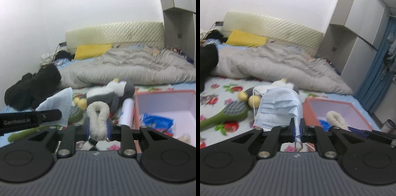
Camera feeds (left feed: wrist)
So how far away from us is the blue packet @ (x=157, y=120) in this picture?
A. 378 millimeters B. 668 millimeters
A. 378 millimeters
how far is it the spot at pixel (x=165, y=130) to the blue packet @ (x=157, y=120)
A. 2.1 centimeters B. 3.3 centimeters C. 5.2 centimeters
C. 5.2 centimeters
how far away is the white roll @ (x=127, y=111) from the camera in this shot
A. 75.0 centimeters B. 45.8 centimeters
B. 45.8 centimeters
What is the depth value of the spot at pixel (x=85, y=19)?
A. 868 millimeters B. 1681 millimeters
B. 1681 millimeters
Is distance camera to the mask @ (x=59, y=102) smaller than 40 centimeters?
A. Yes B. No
A. Yes
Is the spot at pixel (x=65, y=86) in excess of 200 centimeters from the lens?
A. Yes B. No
B. No
